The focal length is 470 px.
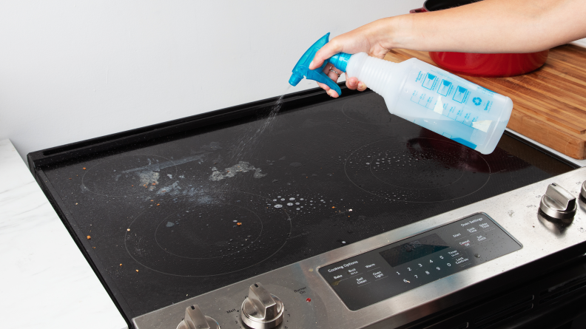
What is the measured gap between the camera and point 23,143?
1.10 metres

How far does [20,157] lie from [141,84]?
34 cm

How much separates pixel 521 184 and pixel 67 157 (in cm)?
92

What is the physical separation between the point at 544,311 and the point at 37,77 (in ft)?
3.67

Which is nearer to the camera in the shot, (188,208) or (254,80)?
(188,208)

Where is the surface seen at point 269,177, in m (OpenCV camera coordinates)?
(-0.05, 0.03, 0.92)

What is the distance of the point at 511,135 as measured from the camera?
1.07 m

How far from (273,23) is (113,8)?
0.44 metres

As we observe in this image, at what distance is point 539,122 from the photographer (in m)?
1.01

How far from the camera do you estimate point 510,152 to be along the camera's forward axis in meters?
1.00

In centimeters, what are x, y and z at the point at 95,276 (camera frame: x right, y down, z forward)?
(-28, 16, 68)

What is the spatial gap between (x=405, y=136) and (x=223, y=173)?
42cm

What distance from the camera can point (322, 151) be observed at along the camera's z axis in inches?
40.2

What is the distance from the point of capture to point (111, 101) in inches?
46.6

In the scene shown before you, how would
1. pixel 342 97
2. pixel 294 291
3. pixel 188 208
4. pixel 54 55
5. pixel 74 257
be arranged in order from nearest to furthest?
pixel 294 291, pixel 74 257, pixel 188 208, pixel 54 55, pixel 342 97

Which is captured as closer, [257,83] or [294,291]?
[294,291]

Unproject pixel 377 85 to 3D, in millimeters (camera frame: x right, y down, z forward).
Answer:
(151, -141, 840)

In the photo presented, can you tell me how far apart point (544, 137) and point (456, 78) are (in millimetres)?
333

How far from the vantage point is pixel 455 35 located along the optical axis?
0.86 meters

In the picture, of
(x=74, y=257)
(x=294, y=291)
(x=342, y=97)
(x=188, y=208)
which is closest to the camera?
(x=294, y=291)

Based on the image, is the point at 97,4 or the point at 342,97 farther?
the point at 342,97

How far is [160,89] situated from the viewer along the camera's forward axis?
4.09ft

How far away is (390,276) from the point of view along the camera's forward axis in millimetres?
638
